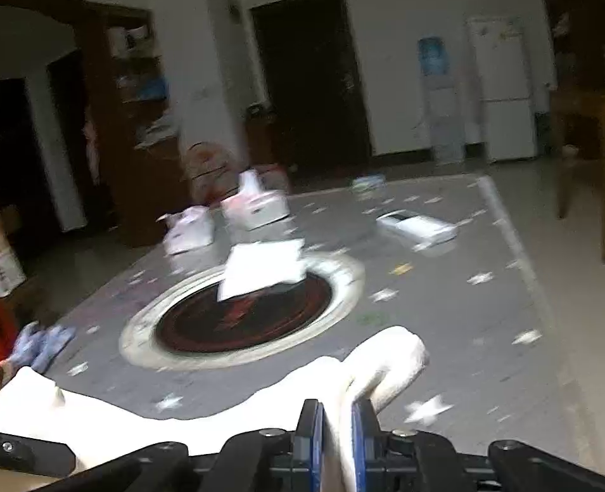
Please compare the spot at pixel <550, 208> and the spot at pixel <227, 75> and say which is nearer to the camera. -> spot at pixel <550, 208>
How long would a straight line from the spot at pixel <493, 203> to the spot at pixel <567, 11> be, in centimetres? Number only. -> 407
How far does the camera sit from the spot at pixel <567, 11>, in centimetres? Number only. -> 351
